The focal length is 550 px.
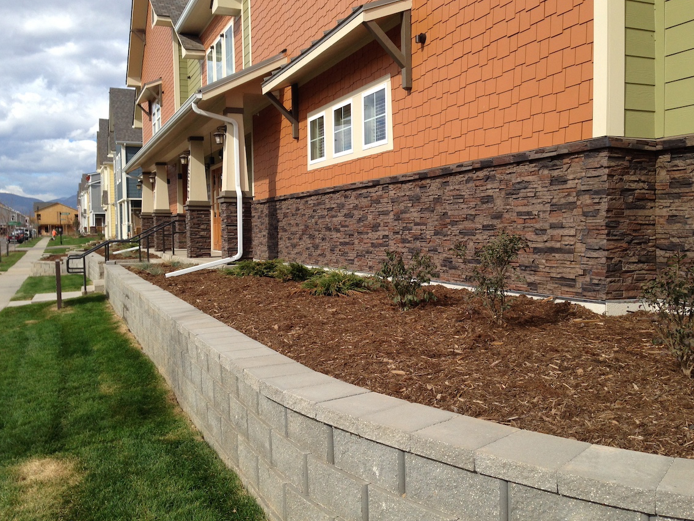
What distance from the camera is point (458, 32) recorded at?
6.40 m

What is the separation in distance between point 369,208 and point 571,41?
3737 millimetres

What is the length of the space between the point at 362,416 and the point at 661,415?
1416 mm

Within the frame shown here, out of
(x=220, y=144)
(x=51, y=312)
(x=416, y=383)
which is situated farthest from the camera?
(x=220, y=144)

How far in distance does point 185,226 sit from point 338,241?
10231 mm

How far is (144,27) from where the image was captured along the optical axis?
23621 mm

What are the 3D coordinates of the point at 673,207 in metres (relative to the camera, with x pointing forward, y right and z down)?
(4.64, 2.75, -0.45)

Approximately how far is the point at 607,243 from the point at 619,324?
764mm

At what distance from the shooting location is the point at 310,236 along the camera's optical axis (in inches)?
396

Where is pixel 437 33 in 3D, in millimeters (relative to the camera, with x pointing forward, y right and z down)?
(6762, 1118, -2791)

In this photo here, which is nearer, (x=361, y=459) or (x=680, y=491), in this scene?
(x=680, y=491)

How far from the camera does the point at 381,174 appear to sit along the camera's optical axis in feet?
26.1

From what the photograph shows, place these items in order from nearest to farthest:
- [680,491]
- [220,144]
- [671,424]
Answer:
[680,491]
[671,424]
[220,144]

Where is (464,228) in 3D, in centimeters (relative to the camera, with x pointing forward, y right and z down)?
(613, 131, -36)

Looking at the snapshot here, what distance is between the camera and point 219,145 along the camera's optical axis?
1569 centimetres

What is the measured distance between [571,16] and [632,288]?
8.17 feet

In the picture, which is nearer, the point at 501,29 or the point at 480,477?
the point at 480,477

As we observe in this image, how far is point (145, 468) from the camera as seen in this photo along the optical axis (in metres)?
4.01

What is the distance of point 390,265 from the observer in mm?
5488

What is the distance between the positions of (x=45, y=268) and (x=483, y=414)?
19.2 m

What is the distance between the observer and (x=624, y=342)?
374 centimetres

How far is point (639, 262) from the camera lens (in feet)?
15.5

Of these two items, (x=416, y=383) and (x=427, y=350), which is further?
(x=427, y=350)
